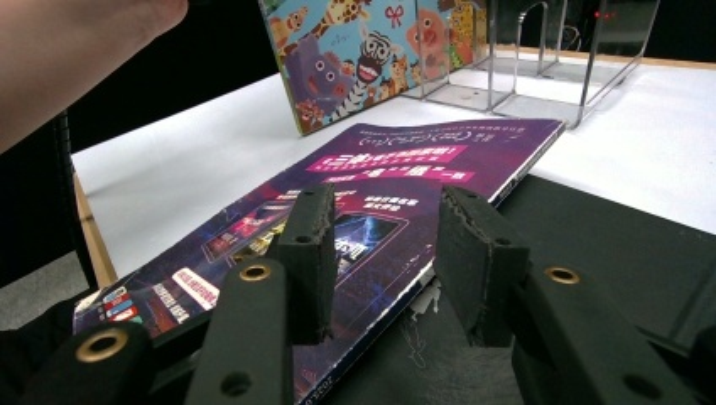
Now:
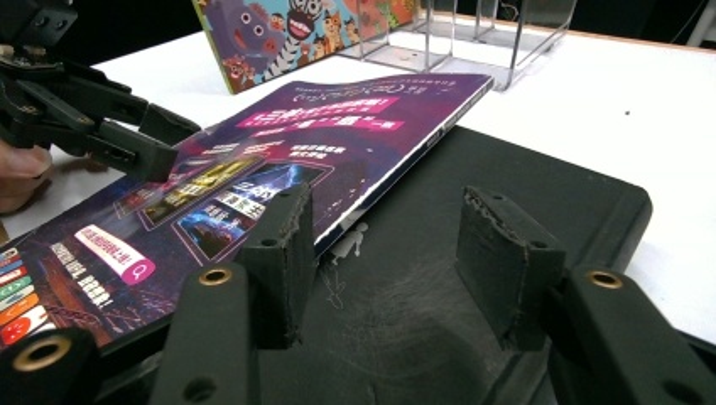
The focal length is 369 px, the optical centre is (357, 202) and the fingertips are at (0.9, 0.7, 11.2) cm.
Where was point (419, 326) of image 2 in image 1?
[504, 391]
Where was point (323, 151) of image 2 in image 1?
[396, 203]
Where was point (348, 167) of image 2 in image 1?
[423, 221]
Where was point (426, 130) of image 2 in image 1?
[498, 182]
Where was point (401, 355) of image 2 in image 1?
out of view
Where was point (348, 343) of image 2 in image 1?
[433, 404]
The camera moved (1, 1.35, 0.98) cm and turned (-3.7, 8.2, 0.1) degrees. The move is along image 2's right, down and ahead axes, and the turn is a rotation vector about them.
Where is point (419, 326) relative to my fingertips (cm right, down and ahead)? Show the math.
Same point in image 1: (504, 391)
Lens distortion: small
With the camera's turn undone = (504, 391) rotated by (3.7, -8.2, -0.1) degrees = (443, 354)
Shift in y = 354 − 326 = 28 px
Pixels from centre = 354 − 202 = 152 px
Depth = (focal length × move down − pixels from centre × move ahead) ÷ shift = (369 × 1.35 − 152 × 0.98) ÷ 28 = (498.15 − 148.96) ÷ 28 = 349.19 ÷ 28 = 12.5 cm
Right of the camera = (x − centre x) × depth ÷ focal length = (419 − 357) × 12.5 ÷ 369 = 2.1 cm
Down from the camera = (y − centre y) × depth ÷ focal length = (326 − 202) × 12.5 ÷ 369 = 4.2 cm
From the fingertips = (right, down, depth) − fingertips = (2.1, 4.2, 12.5) − (0.9, 0.7, 11.2) = (1.2, 3.5, 1.3) cm
Would the fingertips close on that exact spot? no
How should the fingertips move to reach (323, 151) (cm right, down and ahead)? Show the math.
Same point in image 1: (396, 203)
Lens distortion: small
With the camera's turn undone = (396, 203) rotated by (3.7, -8.2, -0.1) degrees = (343, 179)
Shift in y = 179 − 151 = 28 px
Pixels from centre = 179 − 202 = -23 px
Depth = (focal length × move down − pixels from centre × move ahead) ÷ shift = (369 × 1.35 − (-23) × 0.98) ÷ 28 = (498.15 − (-22.54)) ÷ 28 = 520.69 ÷ 28 = 18.6 cm
Right of the camera = (x − centre x) × depth ÷ focal length = (323 − 357) × 18.6 ÷ 369 = -1.7 cm
Down from the camera = (y − centre y) × depth ÷ focal length = (151 − 202) × 18.6 ÷ 369 = -2.6 cm
From the fingertips = (right, down, depth) − fingertips = (-1.7, -2.6, 18.6) − (0.9, 0.7, 11.2) = (-2.6, -3.3, 7.4) cm
Would the fingertips close on that exact spot? no
